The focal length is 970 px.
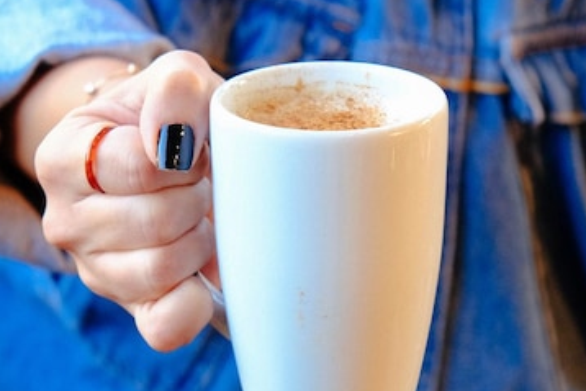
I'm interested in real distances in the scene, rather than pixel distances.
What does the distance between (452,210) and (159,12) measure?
0.25 meters

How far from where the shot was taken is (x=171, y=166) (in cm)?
43

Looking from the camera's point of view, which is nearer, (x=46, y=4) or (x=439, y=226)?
(x=439, y=226)

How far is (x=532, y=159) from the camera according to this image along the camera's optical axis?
71 centimetres

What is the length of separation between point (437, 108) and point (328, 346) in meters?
0.12

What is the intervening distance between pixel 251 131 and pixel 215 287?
0.13 metres

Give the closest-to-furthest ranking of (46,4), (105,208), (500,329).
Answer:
1. (105,208)
2. (46,4)
3. (500,329)

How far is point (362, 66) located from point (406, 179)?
0.25 feet

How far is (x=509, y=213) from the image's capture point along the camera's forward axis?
690 millimetres

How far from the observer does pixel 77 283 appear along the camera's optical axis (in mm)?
720

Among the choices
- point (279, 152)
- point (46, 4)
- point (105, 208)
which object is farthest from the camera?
point (46, 4)

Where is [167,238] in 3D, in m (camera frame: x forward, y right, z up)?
(0.46, -0.06, -0.02)

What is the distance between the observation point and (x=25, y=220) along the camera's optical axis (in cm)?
61

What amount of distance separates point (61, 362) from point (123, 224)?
339 millimetres

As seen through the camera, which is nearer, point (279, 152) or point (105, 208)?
point (279, 152)

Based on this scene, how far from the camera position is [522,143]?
70cm

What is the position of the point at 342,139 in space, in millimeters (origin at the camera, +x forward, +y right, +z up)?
(387, 20, 22)

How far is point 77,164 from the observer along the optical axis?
46cm

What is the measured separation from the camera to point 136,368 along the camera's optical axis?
0.73 metres

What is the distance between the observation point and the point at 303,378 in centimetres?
46

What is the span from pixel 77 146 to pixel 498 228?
34 cm

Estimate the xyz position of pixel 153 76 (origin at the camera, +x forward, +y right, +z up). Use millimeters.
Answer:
(440, -64, 54)

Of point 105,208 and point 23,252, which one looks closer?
point 105,208
